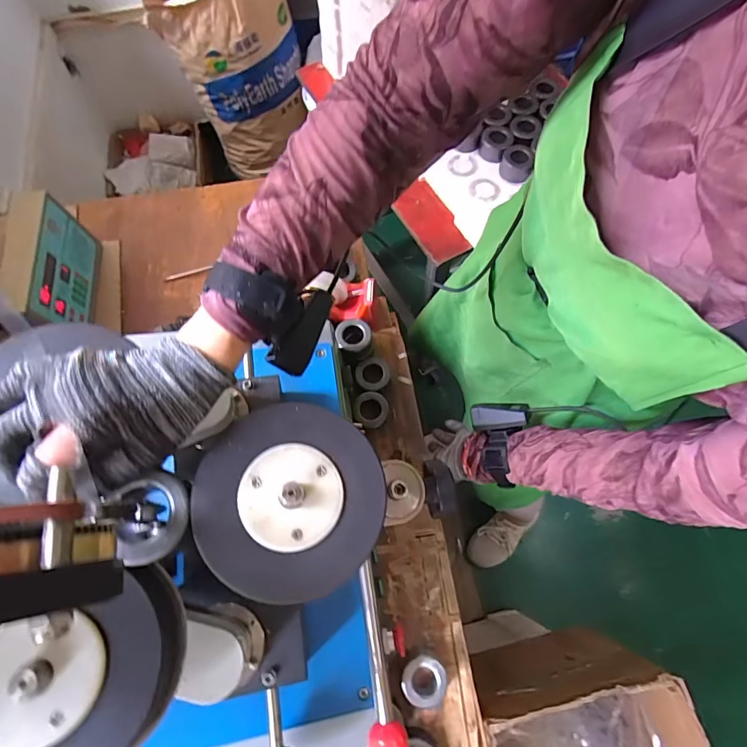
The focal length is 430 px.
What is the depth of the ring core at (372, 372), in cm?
75.2
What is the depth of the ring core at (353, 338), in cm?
73.8
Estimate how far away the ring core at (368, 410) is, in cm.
73.4
